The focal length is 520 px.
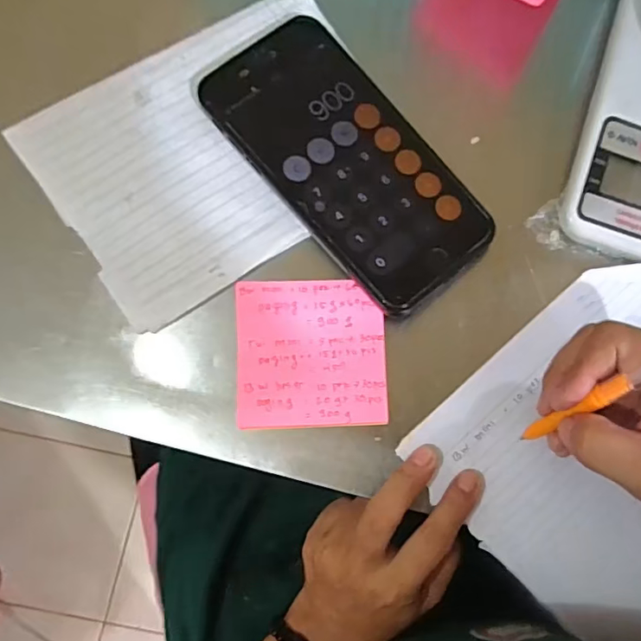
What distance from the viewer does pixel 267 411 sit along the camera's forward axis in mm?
271

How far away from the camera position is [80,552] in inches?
39.38

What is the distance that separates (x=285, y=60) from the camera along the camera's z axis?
318mm

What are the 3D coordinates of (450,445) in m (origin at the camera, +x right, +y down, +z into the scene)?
(0.070, 0.068, 0.265)

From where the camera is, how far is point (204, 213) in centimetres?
31.2

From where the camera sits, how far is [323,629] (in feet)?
0.91

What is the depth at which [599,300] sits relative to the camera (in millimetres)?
274

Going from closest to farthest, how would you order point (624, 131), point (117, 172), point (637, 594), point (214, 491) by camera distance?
point (637, 594) < point (624, 131) < point (117, 172) < point (214, 491)

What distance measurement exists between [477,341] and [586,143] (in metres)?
0.12

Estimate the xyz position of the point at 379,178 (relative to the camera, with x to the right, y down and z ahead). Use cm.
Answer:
(3.5, -7.1, 29.8)

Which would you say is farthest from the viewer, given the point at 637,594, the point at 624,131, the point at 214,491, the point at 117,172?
the point at 214,491

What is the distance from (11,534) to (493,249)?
3.500 ft

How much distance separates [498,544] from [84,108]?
314 mm

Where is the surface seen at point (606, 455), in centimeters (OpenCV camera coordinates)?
(12.1, 5.7, 19.7)

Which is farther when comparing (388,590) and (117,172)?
(117,172)

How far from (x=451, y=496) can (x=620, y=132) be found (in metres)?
0.21

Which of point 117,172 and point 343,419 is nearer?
point 343,419

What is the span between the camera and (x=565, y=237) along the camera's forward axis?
0.940 feet

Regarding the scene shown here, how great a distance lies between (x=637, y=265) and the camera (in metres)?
0.27

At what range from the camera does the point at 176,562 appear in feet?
1.44

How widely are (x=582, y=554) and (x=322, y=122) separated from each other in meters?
0.27

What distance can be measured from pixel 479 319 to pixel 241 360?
129 millimetres

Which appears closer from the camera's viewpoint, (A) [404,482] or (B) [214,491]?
(A) [404,482]
